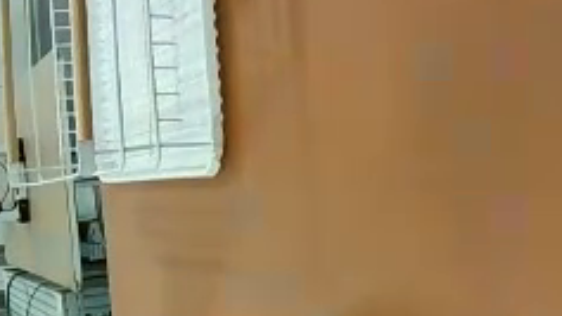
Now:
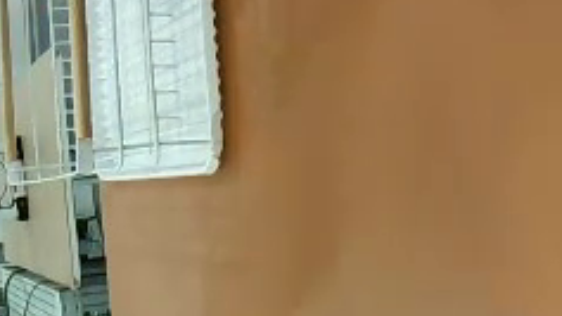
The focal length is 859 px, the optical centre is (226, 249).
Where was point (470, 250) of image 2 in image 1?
[470, 253]
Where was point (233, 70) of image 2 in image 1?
[234, 72]
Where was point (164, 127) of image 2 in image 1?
[165, 129]
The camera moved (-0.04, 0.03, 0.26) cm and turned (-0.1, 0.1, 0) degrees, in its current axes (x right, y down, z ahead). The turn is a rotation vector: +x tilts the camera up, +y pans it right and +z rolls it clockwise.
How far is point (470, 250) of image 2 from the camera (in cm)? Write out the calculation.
In image 1: (470, 253)
Lens distortion: too large to triangulate
Depth by eye ≈ 49.8 cm
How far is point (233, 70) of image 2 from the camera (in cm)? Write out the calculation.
In image 1: (234, 72)
Lens distortion: small
Without the rotation = (234, 72) rotated by (0.1, -0.1, 0) degrees = (233, 70)
Parallax in x = 233 − 233 = 0 px, too small to triangulate
Depth by eye ≈ 77.8 cm
